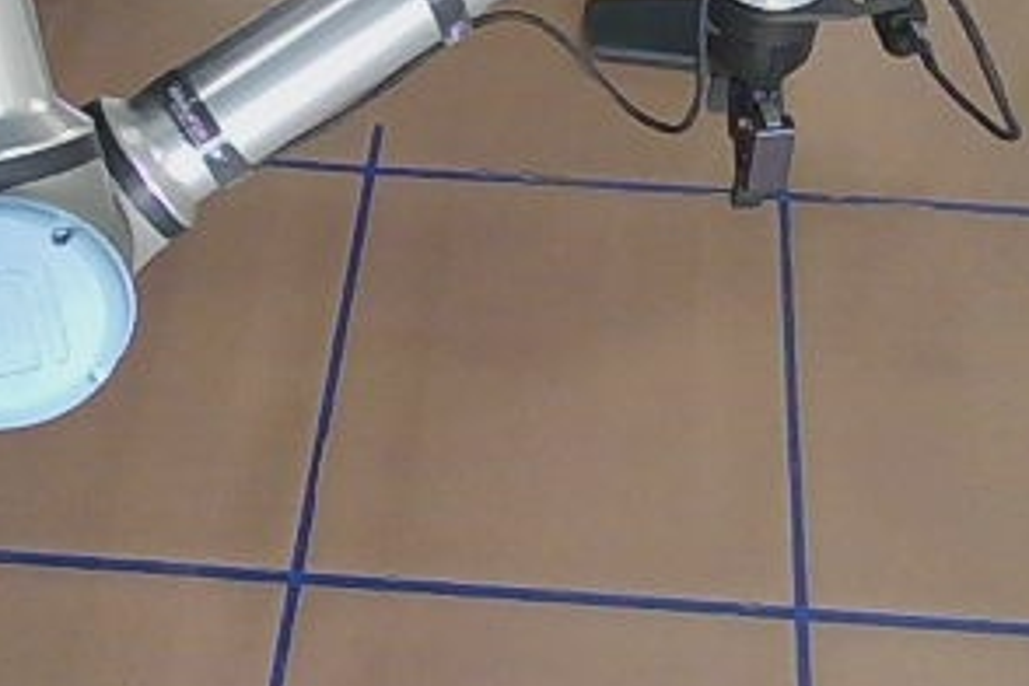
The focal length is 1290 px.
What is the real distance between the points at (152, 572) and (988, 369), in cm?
72.4
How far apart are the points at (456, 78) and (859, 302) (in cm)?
45.9
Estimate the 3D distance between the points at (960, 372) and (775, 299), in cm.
17.1
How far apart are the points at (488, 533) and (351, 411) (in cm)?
16.2
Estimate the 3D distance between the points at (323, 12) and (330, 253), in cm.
45.9
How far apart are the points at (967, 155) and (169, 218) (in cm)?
81.5
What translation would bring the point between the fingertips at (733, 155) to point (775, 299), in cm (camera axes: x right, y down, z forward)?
7.2, 11.8, 23.1
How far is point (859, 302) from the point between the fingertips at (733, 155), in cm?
30.3
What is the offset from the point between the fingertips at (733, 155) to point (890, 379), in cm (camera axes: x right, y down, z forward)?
16.5, 18.6, 18.8
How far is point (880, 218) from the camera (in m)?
1.22
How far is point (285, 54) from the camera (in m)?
0.77
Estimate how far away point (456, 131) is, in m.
1.28
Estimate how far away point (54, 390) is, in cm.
61.2
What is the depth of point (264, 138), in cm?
78.0
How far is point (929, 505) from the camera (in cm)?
105.7
